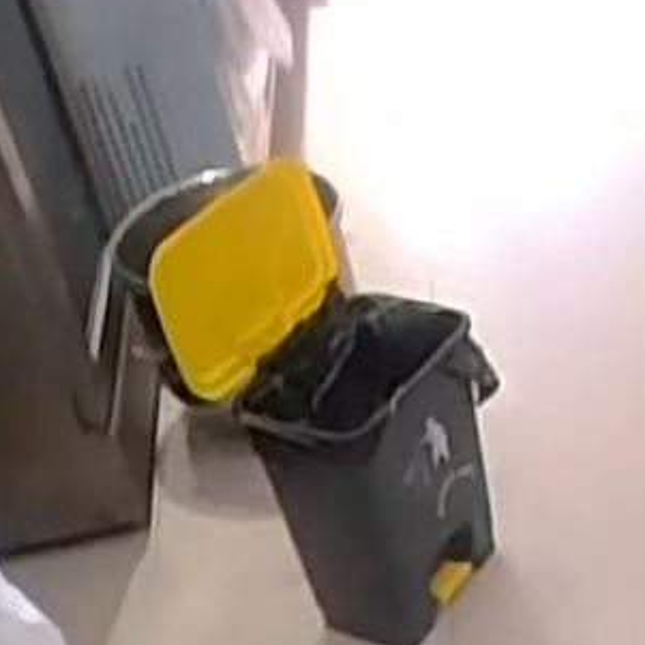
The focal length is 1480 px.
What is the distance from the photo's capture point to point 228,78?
2.464 m

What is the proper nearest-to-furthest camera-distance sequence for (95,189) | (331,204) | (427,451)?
(427,451) < (331,204) < (95,189)

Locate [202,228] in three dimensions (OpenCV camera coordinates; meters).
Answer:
(-0.139, -0.111, 1.756)

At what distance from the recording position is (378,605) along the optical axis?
185.3 cm

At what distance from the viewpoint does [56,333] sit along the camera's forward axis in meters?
2.048

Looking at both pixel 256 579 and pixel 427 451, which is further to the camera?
pixel 256 579

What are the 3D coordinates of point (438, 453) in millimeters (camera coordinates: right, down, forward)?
(143, 162, 1830)

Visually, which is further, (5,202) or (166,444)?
(166,444)

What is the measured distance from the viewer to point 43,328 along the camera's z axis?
2.034m

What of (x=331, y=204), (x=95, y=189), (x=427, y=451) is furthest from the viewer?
(x=95, y=189)

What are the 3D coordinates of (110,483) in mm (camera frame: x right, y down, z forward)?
(-294, 224, 2123)

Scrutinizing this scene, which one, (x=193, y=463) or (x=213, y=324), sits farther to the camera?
(x=193, y=463)

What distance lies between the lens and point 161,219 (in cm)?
214.4

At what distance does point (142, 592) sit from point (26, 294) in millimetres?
455

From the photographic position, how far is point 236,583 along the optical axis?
215.7cm

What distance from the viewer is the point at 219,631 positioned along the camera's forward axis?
2.140m

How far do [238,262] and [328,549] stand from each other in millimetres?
363

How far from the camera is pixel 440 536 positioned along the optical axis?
1.878m

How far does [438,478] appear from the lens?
72.42 inches

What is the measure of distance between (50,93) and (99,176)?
0.589ft

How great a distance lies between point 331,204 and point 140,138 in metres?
0.495

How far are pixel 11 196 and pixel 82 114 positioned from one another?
1.326 ft

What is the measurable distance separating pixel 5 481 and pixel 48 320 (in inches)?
8.94
